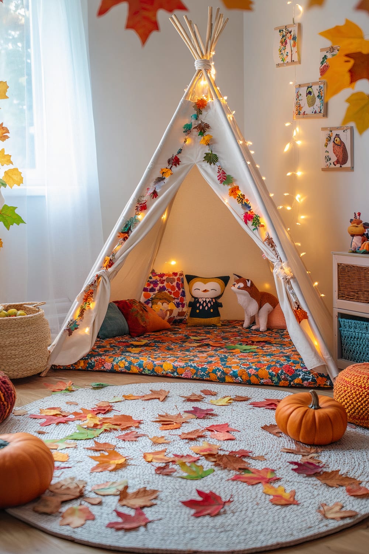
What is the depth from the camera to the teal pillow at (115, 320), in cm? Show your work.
Edges: (111, 302), (111, 337)
Real size across the line of sight ≈ 24.5 cm
Size in pixels = 337 - 302 = 35 px
Focal length ≈ 530 px
Distance = focal length × real size / size in pixels = 530 × 24.5 / 35 = 371.0 cm
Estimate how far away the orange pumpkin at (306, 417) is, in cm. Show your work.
Edges: (275, 418), (347, 418)
Real size across the line of sight ≈ 29.4 cm
Size in pixels = 347 - 275 = 72 px
Distance = focal length × real size / size in pixels = 530 × 29.4 / 72 = 216.4 cm
